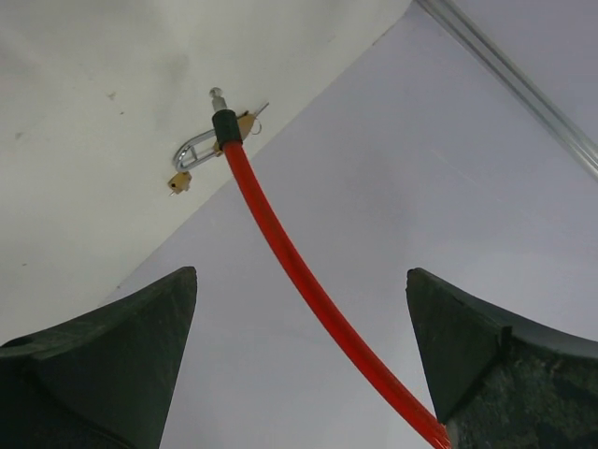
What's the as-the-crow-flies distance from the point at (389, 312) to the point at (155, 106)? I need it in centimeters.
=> It comes to 54.2 cm.
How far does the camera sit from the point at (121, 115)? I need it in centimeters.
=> Approximately 26.9 cm.
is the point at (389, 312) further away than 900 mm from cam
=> no
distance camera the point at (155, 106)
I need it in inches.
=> Roughly 11.6 in.
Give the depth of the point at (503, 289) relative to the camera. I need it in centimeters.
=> I'd estimate 71.0 cm.
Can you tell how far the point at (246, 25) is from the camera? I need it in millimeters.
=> It's roughly 308 mm from the lens.
